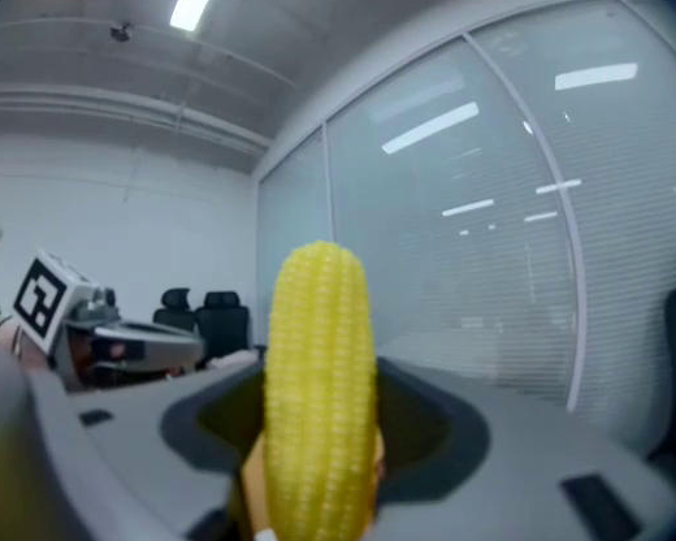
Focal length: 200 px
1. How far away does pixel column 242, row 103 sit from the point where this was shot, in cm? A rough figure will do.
Its depth is about 188 cm.
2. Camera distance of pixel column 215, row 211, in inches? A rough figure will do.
Depth: 71 in.
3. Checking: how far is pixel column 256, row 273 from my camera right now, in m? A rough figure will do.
1.89 m from the camera.
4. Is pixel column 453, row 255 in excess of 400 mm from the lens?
yep
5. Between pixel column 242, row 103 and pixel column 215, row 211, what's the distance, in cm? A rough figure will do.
Roughly 154 cm in a straight line.
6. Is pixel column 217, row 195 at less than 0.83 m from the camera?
nope
